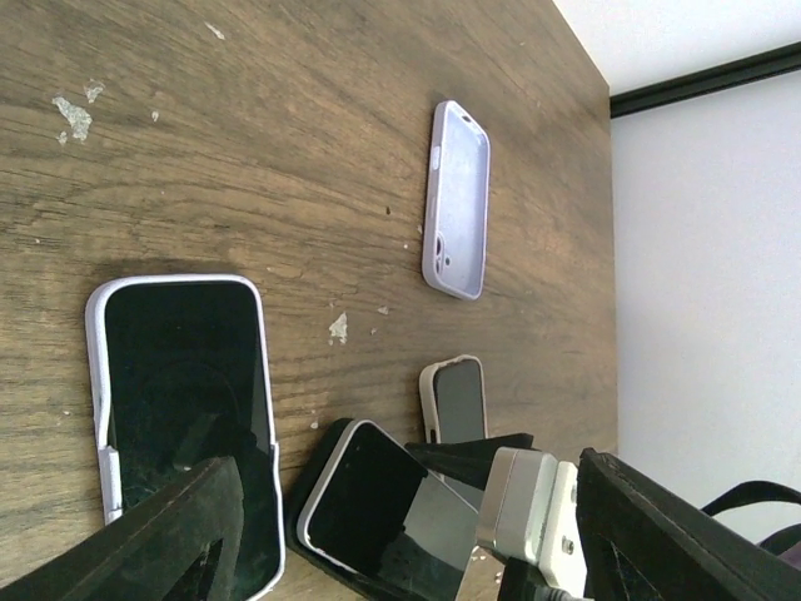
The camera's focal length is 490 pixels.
**How far do the fingertips need to slide left or right to match up with the black phone case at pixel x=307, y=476?
[1] right 2.1 inches [2] left 2.1 inches**
[2] left 2.1 inches

**I need to line up with the white-rimmed phone at pixel x=177, y=341. How far sideways?
[1] left 3.8 inches [2] right 3.8 inches**
[1] left 3.8 inches

**How far does the hand need to go straight ahead to be even with the black phone case?
[1] 7.6 inches [2] 5.0 inches**
[2] 5.0 inches

**Along the approach vector, what's the offset from the TCP to the white-rimmed phone at pixel x=177, y=341?
[1] 4.2 inches [2] 16.4 inches [3] 8.3 inches**
[1] 4.2 inches

